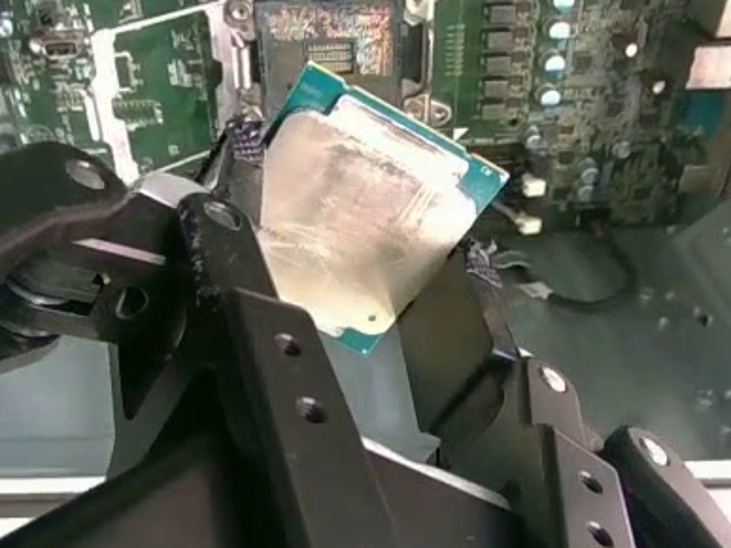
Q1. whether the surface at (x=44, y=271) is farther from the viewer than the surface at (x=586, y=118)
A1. No

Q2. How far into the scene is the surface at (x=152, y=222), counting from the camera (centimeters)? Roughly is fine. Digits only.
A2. 11

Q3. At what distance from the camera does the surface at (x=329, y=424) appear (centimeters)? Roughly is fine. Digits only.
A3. 8

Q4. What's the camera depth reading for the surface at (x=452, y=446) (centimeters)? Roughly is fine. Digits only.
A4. 12

